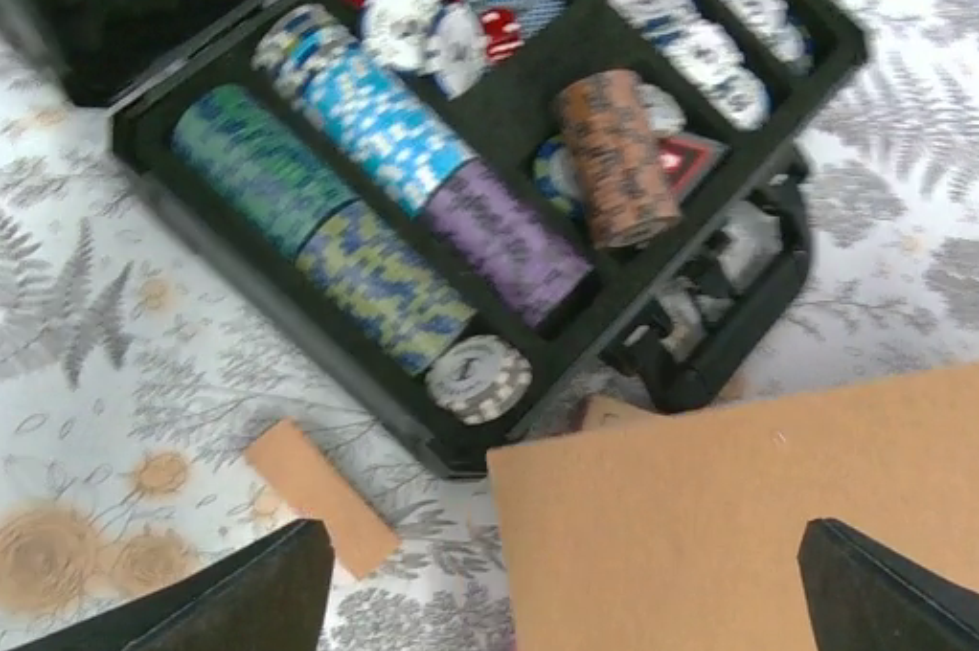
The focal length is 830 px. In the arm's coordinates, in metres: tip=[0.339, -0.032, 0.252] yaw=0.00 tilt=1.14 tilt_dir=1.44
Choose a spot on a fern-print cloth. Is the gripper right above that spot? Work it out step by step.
Fern-print cloth: pixel (27, 378)
Spot straight below the gripper: (425, 591)
Gap right in the image ≈ -0.171 m
Gap up in the image ≈ 0.084 m
Image right, in the arm's axes = (cos(yaw), sin(yaw)) = (cos(0.00), sin(0.00)) = (1.000, 0.000)
Image up, in the arm's axes = (-sin(yaw), cos(yaw)) = (0.000, 1.000)
Move = gap right × image right + gap up × image up = -0.171 × (1.000, 0.000) + 0.084 × (0.000, 1.000) = (-0.171, 0.084) m
Target = tip + move = (0.339, -0.032) + (-0.171, 0.084) = (0.168, 0.052) m
Distance to move = √((-0.171)² + 0.084²) = 0.191 m
Lined up (within 0.02 m)? 0.191 ≥ 0.02, so no
